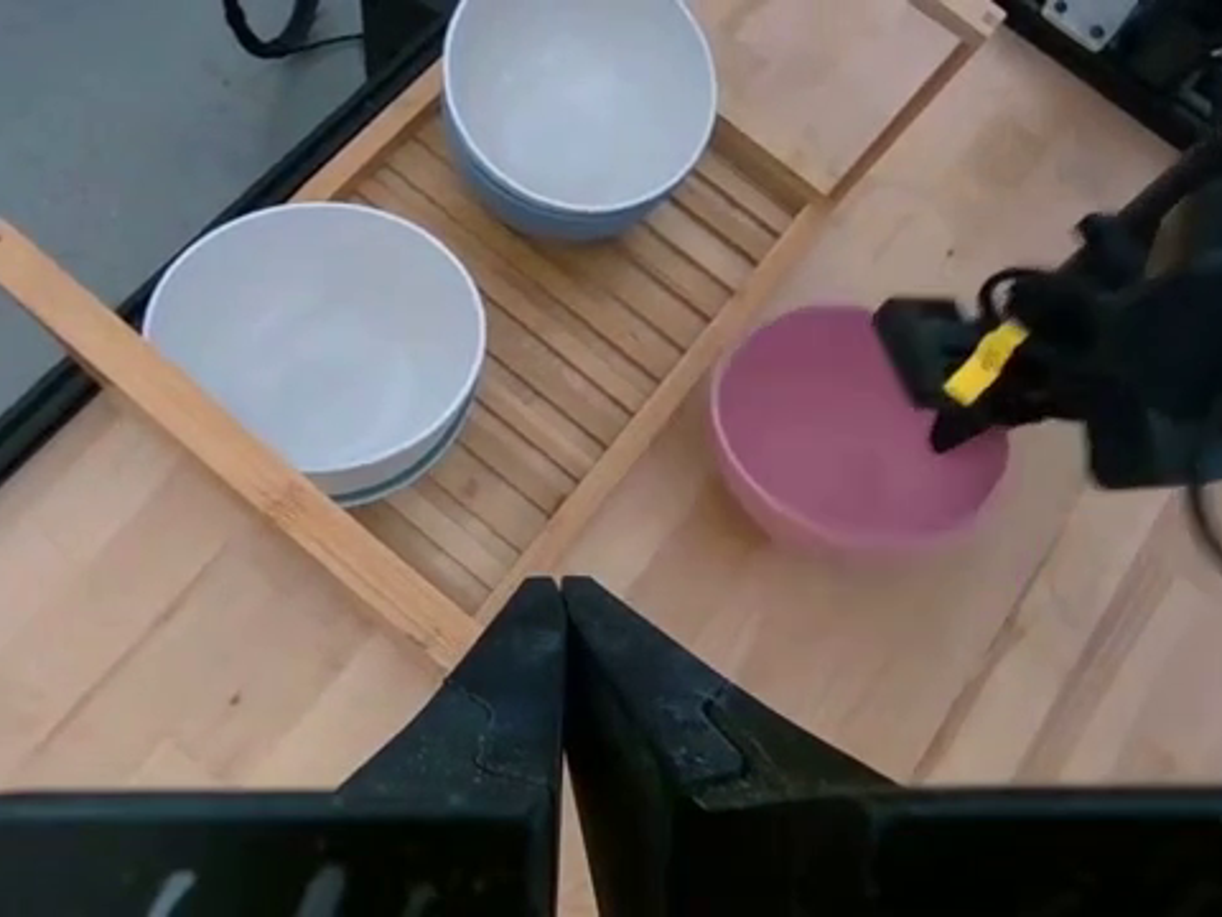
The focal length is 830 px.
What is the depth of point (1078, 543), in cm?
50.5
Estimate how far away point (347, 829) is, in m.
0.033
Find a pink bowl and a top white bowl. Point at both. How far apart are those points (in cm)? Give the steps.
Pink bowl: pixel (838, 480), depth ≈ 45.4 cm
Top white bowl: pixel (579, 75), depth ≈ 45.6 cm
Offset across the image ≈ 26.7 cm
Depth offset = 45.6 - 45.4 = 0.2 cm
Total distance = √(offset across the image² + depth offset²) = √(26.7² + 0.2²) = 26.7 cm
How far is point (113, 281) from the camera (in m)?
1.368
